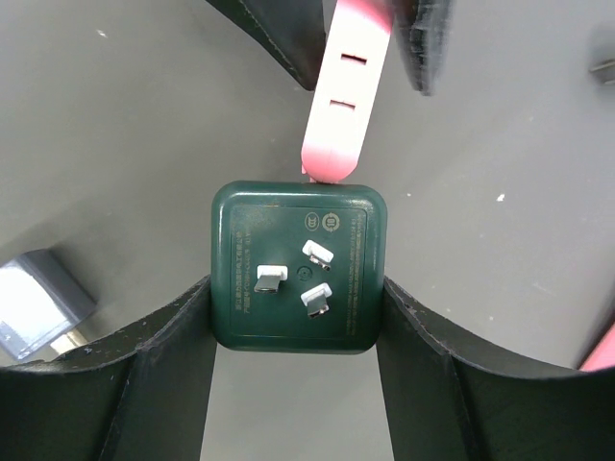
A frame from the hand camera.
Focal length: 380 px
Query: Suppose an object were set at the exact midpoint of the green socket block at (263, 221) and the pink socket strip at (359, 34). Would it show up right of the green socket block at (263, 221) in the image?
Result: yes
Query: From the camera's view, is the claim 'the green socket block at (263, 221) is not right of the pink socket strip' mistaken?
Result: no
